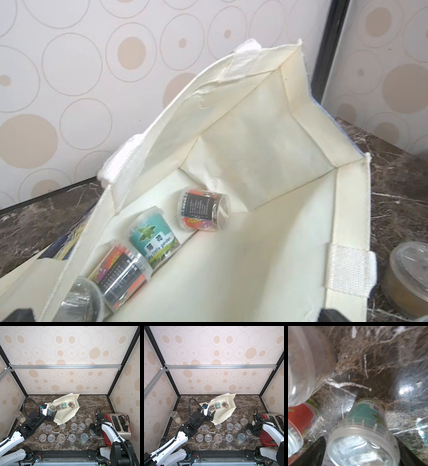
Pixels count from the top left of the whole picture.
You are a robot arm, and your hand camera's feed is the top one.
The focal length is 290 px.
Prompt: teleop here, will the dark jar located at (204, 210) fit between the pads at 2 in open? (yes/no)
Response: No.

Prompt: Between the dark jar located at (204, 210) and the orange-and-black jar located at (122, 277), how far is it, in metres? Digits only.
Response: 0.146

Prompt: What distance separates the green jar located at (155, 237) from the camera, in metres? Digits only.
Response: 0.405

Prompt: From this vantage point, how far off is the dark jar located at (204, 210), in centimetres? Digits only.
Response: 43.2

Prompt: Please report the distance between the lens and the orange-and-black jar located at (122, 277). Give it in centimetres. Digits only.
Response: 36.8

